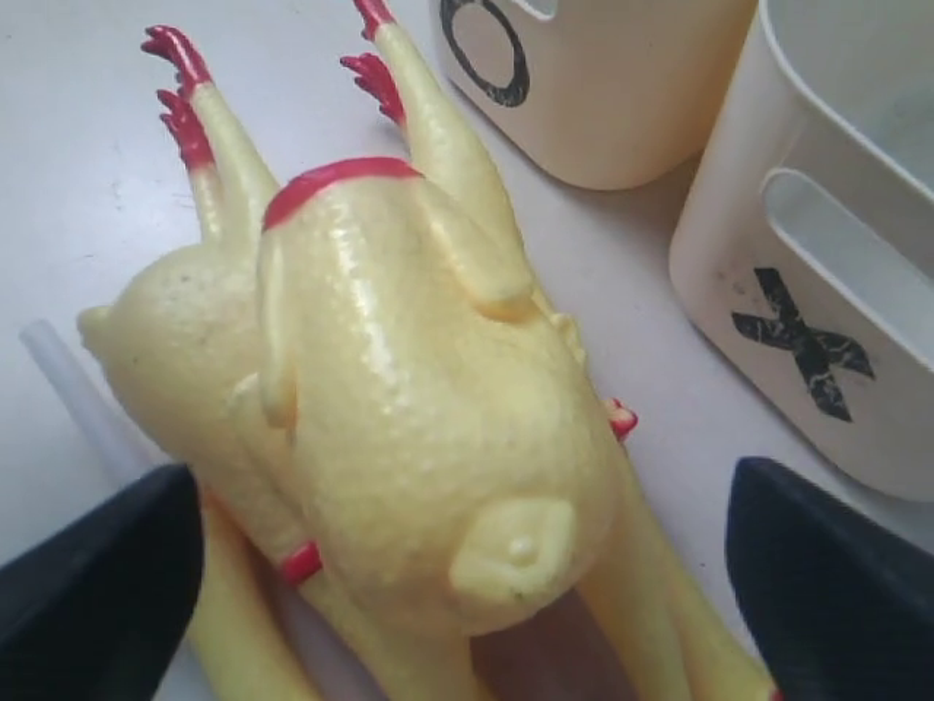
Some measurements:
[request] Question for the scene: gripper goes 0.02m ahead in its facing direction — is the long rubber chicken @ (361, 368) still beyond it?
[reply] Yep
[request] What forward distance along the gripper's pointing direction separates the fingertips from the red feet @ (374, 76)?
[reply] 25.5cm or so.
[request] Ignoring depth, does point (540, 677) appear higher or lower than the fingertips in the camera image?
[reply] Point (540, 677) is lower in the camera image.
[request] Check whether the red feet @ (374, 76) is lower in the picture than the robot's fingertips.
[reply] Nope.
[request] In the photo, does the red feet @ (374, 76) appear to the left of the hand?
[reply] Yep
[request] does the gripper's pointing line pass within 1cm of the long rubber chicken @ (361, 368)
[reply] Nope
